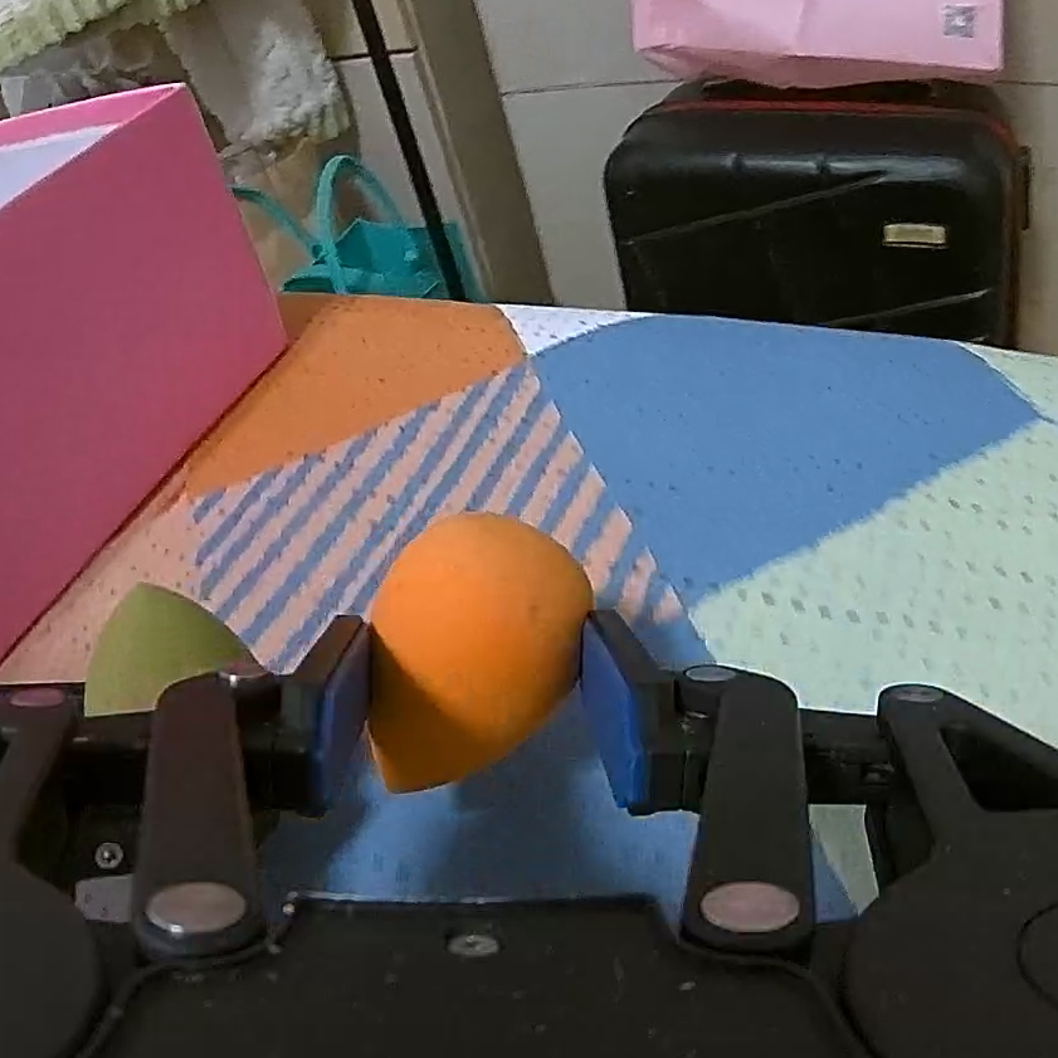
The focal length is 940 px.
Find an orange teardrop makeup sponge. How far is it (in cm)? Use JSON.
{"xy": [482, 606], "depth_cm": 14.3}
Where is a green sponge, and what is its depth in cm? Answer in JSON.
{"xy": [160, 640], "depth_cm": 16.4}
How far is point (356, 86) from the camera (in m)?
1.248
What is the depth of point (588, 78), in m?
0.956
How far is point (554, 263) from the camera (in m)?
1.146
